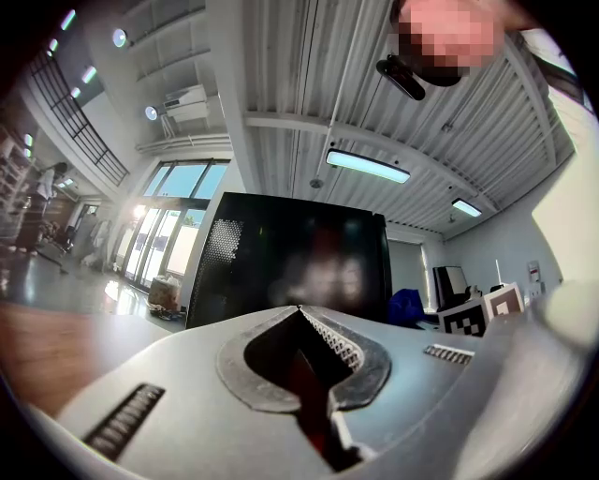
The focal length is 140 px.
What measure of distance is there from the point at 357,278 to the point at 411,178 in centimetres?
281.0

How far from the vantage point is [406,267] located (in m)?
3.312

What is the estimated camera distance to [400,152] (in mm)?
1471

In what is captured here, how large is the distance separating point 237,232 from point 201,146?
228.67 inches

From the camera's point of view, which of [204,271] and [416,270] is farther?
[416,270]

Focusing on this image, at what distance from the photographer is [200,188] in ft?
12.467

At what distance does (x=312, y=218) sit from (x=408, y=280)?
431.4cm

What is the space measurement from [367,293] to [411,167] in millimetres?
2624

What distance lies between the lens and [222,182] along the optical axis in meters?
3.399

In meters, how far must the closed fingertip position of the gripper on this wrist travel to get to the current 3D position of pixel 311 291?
0.131

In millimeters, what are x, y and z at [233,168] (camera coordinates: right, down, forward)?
(-1846, -1976, 3605)

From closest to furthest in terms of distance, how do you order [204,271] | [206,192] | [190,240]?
[204,271] → [190,240] → [206,192]

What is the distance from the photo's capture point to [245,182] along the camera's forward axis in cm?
225.1

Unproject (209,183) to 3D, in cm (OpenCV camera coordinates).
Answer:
(-282.0, -171.9, 390.0)

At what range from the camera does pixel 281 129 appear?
5.259 feet

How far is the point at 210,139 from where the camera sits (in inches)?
145.59

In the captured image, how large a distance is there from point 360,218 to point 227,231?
0.282 m

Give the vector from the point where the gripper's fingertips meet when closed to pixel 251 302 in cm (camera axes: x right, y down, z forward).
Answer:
(-8.6, 5.5, 10.8)

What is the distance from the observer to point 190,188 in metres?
3.750

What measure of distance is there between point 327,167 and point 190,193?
4080mm

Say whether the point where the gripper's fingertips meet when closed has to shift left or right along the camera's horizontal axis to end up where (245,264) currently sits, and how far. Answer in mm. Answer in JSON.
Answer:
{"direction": "left", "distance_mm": 101}

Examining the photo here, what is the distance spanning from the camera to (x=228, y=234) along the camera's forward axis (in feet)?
0.845

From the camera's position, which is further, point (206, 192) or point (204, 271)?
point (206, 192)

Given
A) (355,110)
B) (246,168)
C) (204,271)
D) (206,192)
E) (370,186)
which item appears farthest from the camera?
(206,192)

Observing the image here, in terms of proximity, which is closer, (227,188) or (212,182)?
(227,188)

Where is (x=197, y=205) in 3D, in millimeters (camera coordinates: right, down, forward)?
(-2825, -895, 3461)

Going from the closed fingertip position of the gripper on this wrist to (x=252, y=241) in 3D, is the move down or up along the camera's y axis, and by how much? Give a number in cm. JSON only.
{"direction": "up", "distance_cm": 4.6}
